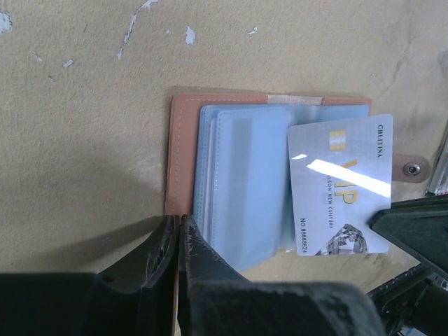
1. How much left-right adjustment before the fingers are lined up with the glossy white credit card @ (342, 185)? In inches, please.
Right by 3.7 inches
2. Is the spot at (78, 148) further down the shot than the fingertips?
No
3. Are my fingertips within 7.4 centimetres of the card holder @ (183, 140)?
Yes
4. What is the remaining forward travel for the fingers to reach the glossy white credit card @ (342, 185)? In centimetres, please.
Approx. 2.9 centimetres
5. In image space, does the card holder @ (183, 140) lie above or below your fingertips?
Above
